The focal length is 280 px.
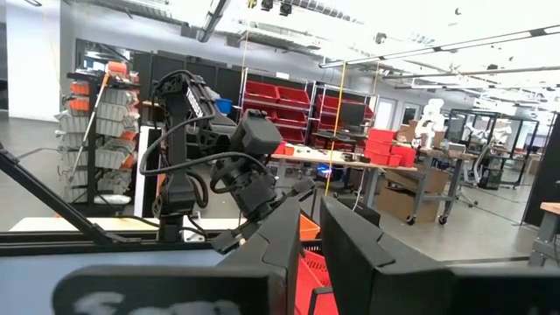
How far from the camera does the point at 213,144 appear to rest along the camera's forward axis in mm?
487

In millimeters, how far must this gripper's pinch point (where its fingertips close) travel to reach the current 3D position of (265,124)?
357

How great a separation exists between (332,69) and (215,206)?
340.2cm

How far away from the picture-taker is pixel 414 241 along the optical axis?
2816 mm

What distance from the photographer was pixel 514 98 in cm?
489.9

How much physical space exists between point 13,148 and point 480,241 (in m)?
5.425

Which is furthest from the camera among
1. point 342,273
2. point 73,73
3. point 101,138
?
point 101,138

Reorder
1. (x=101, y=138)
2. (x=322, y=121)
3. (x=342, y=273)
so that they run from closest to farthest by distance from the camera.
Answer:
(x=342, y=273) → (x=101, y=138) → (x=322, y=121)

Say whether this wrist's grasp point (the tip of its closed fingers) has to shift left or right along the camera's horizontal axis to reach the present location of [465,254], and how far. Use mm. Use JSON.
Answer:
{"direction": "right", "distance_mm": 1779}

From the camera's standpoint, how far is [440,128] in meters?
3.080

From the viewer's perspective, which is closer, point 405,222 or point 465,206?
point 405,222

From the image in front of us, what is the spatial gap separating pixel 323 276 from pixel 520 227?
14.812 ft

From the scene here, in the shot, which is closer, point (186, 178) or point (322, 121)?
point (186, 178)

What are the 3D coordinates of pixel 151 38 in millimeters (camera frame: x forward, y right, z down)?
(4534, -2078, -1930)

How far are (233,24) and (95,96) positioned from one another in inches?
117.67

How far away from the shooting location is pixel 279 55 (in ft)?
15.812

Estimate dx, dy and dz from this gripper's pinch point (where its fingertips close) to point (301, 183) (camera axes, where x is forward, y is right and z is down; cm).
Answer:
(35.7, 2.4, 2.2)

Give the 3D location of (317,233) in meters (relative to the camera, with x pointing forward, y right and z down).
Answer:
(0.642, 0.083, 0.169)

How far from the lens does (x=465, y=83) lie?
5003 millimetres

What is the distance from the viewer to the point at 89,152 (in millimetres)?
2126

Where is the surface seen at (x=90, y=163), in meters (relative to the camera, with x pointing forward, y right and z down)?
(2.157, -1.461, 0.035)

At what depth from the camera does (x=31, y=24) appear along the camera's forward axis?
4.188 metres

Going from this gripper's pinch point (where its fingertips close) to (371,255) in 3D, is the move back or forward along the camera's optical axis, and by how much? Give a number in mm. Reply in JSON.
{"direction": "back", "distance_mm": 47}

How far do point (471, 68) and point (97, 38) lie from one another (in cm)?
611.9

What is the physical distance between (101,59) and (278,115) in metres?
3.063

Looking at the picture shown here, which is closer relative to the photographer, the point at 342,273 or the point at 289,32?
the point at 342,273

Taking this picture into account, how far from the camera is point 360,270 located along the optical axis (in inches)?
2.56
